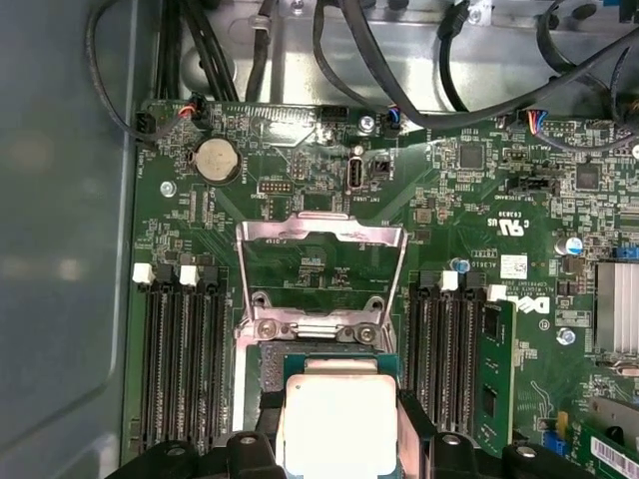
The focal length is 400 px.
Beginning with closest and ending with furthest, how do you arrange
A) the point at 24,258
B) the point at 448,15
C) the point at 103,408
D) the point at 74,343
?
the point at 24,258 < the point at 74,343 < the point at 103,408 < the point at 448,15

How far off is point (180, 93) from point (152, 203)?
0.063 meters

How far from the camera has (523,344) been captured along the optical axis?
0.623ft

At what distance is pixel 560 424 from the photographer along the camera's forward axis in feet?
0.595

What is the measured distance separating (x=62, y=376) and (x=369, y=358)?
11.5cm

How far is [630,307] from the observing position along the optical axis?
18.0 centimetres

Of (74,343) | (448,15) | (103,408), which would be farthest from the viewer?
(448,15)

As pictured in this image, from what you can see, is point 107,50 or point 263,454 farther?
point 107,50

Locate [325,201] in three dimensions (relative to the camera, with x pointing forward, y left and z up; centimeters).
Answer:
(19.1, -0.4, 2.0)

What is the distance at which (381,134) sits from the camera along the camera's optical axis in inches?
7.57

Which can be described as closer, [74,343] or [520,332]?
[74,343]

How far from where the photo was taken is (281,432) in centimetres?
13.1

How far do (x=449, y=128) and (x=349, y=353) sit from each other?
0.118 m

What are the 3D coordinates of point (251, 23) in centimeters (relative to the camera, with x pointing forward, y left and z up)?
(20.4, 3.4, 11.4)

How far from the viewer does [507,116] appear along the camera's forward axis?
0.191 metres

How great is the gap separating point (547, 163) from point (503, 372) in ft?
0.341

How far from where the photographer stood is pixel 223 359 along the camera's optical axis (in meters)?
0.186

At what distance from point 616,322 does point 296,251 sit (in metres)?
0.151

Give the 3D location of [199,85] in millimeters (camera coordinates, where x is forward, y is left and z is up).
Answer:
(208, 62, 84)

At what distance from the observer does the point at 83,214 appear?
0.155 m

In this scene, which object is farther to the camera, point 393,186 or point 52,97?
point 393,186

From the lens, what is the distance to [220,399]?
7.31 inches

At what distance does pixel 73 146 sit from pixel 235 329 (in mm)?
101
